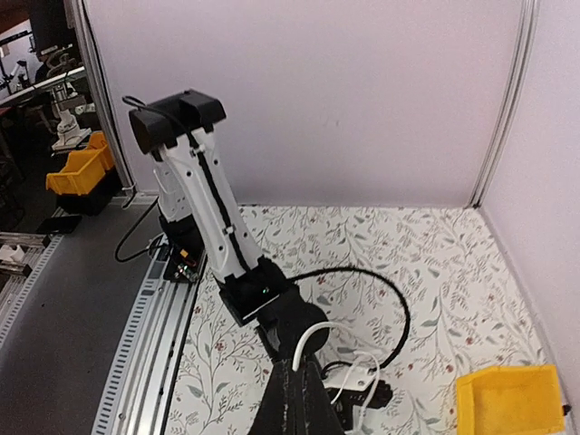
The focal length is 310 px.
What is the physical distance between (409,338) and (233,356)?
0.315 m

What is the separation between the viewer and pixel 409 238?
0.692 metres

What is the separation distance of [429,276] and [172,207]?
52.8 centimetres

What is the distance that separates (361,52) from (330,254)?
17.51 inches

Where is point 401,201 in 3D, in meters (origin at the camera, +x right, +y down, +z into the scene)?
(0.315, -0.040, 0.842)

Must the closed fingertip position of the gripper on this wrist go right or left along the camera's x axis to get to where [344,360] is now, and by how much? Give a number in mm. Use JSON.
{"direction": "right", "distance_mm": 90}

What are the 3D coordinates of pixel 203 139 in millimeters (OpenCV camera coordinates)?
(-97, -84, 326)

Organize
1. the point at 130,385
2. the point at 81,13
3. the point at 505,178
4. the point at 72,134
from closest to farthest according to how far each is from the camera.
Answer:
the point at 130,385
the point at 81,13
the point at 505,178
the point at 72,134

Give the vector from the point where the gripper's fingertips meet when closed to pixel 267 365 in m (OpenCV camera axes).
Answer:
(-0.041, 0.200, 0.384)

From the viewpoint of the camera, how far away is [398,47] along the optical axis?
57.0 cm

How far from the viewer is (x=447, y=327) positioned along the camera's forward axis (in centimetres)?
51.1

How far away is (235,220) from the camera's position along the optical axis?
1.166 feet

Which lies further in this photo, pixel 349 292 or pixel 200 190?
pixel 349 292

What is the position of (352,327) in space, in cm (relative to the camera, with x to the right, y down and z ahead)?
(11.2, 20.3, 52.8)

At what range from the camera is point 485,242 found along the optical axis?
0.670m

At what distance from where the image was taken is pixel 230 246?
0.355m

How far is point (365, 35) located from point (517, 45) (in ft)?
1.230

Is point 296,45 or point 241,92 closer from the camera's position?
point 296,45

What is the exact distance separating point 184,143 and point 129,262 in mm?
467

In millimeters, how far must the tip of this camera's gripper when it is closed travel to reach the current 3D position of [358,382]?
265

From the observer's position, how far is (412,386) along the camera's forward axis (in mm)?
432

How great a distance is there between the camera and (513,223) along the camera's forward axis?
2.086ft

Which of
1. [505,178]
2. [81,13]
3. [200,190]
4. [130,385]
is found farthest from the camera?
[505,178]

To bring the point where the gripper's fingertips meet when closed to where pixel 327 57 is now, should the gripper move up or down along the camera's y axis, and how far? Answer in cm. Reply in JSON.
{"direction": "up", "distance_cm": 39.0}

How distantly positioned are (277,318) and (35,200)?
3058 mm

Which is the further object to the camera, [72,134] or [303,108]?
[72,134]

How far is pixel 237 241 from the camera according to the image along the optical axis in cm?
35.9
